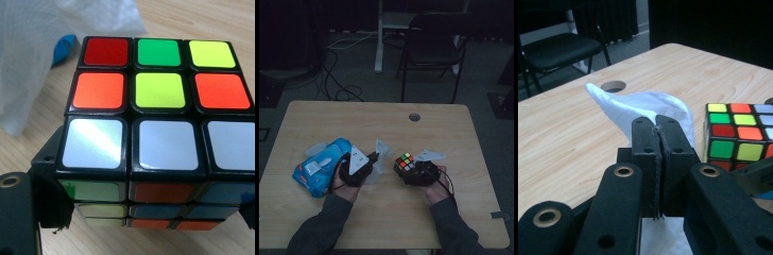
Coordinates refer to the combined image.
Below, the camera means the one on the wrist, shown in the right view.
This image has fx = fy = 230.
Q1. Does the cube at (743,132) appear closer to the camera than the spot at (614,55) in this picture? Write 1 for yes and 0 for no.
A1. 1

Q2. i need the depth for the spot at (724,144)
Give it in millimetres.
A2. 164 millimetres.

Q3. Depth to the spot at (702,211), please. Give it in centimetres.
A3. 6.5 centimetres.

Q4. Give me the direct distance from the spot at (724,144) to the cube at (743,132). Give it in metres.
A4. 0.017 metres.

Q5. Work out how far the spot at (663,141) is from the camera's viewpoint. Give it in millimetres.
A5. 90 millimetres.

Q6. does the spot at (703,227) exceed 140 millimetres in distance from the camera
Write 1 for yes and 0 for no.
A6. 0

